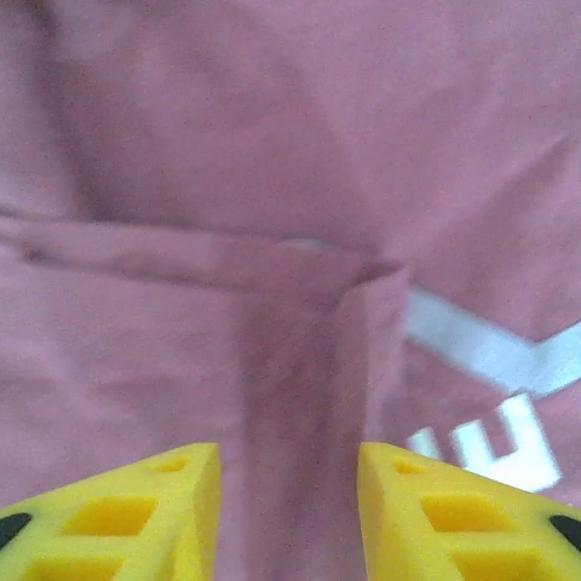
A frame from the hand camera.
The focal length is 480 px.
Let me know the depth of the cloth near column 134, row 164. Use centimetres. around 13.7 centimeters
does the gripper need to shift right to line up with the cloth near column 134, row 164 no
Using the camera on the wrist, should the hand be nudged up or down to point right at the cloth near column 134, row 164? up
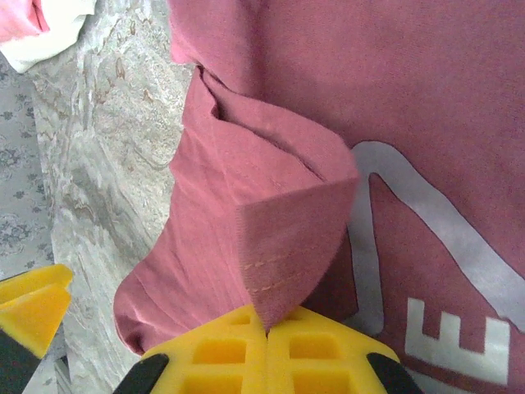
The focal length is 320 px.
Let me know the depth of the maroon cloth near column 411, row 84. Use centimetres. around 11.0 centimeters
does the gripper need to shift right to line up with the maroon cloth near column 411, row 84 yes
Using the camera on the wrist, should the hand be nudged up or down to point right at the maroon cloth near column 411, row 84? up
